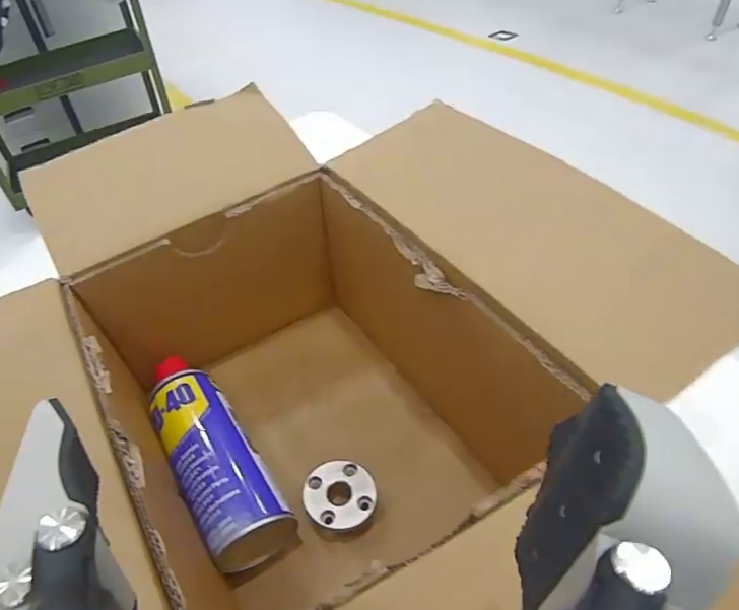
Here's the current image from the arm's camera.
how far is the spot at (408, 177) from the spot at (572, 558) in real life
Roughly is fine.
349 millimeters
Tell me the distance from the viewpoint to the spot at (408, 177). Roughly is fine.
396 millimeters
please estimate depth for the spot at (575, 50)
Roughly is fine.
2693 millimeters
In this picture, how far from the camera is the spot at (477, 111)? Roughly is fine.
2291 millimeters
